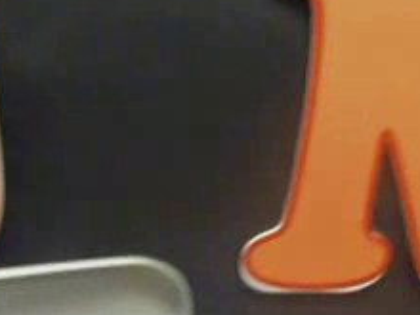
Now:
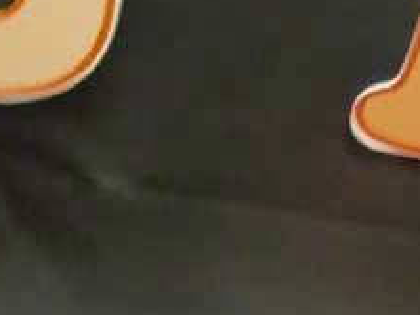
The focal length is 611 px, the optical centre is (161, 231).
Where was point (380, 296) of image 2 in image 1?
out of view
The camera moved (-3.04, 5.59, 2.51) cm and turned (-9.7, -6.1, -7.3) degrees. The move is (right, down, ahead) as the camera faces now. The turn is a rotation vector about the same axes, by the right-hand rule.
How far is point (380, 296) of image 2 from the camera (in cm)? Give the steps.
In image 1: out of view, so can't triangulate
Depth: about 54.4 cm
